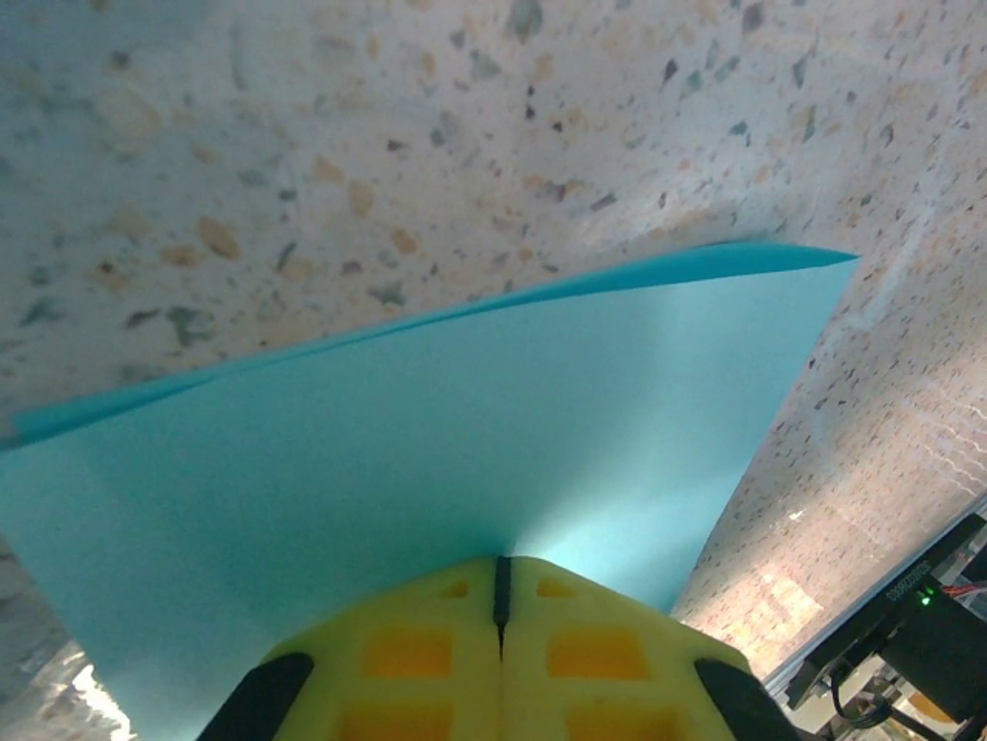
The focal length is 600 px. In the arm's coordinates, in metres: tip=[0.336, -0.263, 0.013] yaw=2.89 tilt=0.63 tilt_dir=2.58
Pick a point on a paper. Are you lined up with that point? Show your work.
Paper: at (577, 423)
Going straight down, the gripper lands at: (494, 580)
Offset right in the picture ~ 0.013 m
Offset up in the picture ~ 0.028 m
Picture right, in the arm's axes = (cos(yaw), sin(yaw)) = (cos(2.89), sin(2.89)) = (-0.969, 0.249)
Picture up, in the arm's axes = (-sin(yaw), cos(yaw)) = (-0.249, -0.969)
Move = offset right * picture right + offset up * picture up = 0.013 * (-0.969, 0.249) + 0.028 * (-0.249, -0.969) = (-0.020, -0.024) m
Target = tip + move = (0.336, -0.263) + (-0.020, -0.024) = (0.316, -0.287) m
Distance to move = sqrt((-0.020)**2 + (-0.024)**2) = 0.031 m
Lined up (within 0.02 m)? 0.031 >= 0.02, so no
